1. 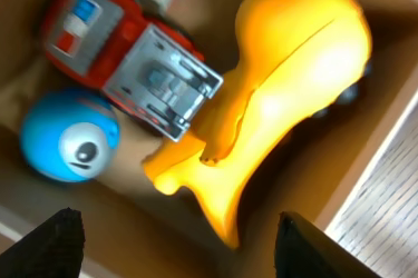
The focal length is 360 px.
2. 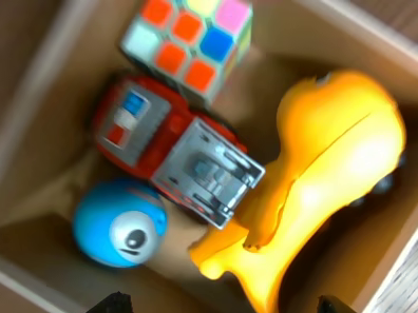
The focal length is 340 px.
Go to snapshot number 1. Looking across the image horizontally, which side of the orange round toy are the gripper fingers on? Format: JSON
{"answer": "left"}
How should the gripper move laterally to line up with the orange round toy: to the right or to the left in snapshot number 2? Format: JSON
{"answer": "right"}
